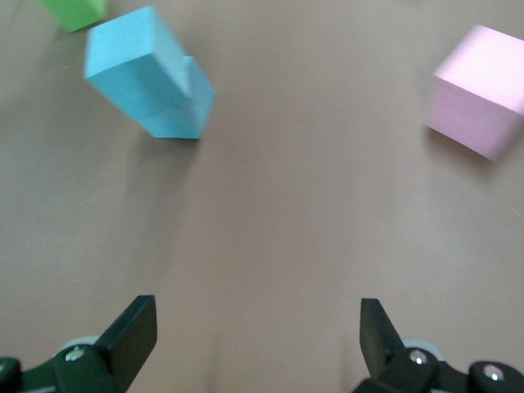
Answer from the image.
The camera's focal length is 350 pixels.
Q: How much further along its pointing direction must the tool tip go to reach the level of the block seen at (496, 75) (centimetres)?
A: around 9.9 centimetres
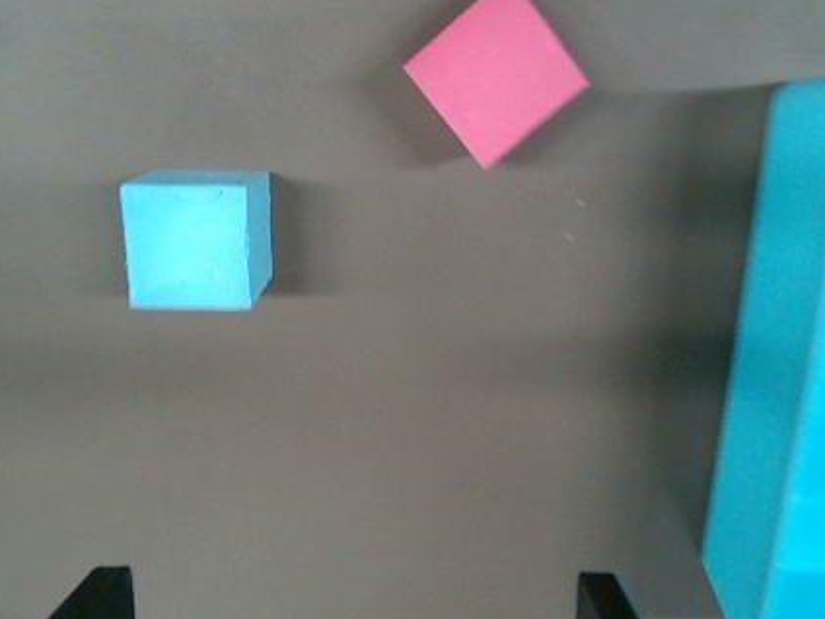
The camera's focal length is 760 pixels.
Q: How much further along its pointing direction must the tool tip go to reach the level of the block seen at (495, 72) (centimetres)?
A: around 19.1 centimetres
